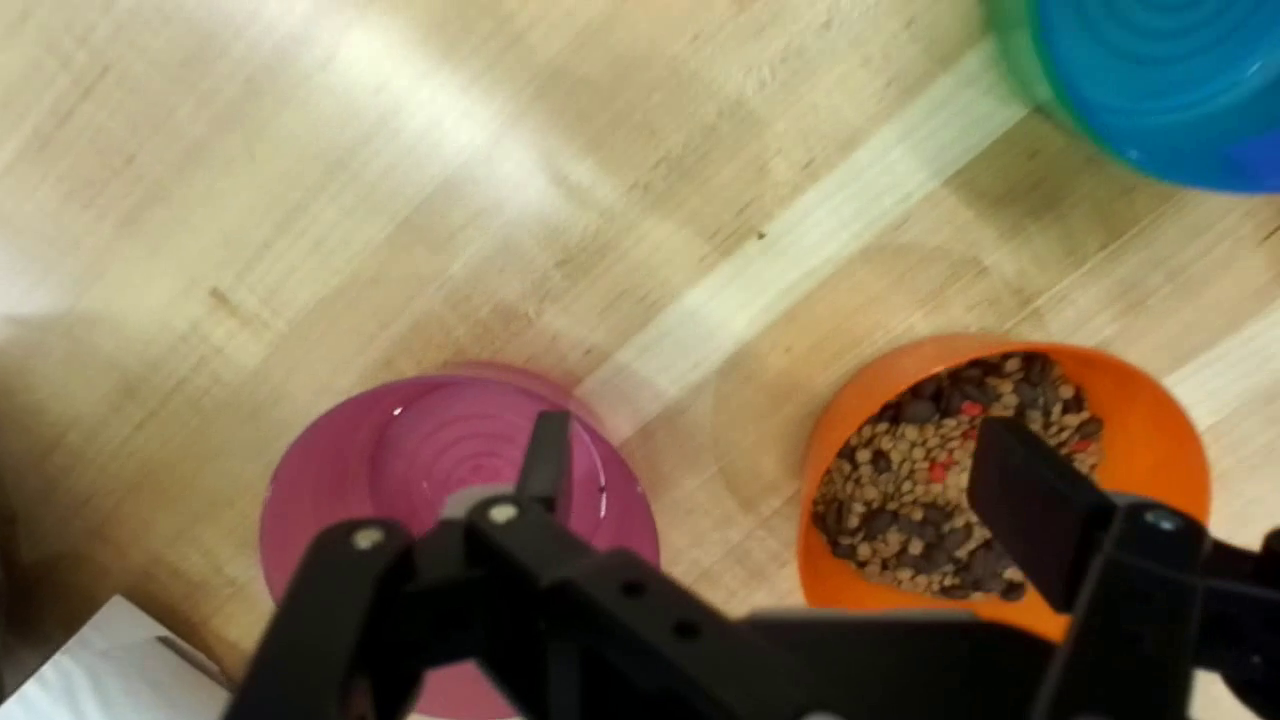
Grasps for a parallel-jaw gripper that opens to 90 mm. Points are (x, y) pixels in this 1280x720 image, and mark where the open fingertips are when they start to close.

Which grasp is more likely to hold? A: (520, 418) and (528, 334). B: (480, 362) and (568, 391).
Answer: A

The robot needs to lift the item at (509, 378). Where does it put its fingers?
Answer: [[506, 406], [525, 337]]

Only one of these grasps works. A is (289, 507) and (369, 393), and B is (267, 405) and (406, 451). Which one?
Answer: B

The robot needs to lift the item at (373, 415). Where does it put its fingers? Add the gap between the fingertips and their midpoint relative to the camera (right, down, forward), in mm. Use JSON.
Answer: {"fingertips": [[284, 408], [378, 464]], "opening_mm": 34, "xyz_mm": [-100, 25, 239]}

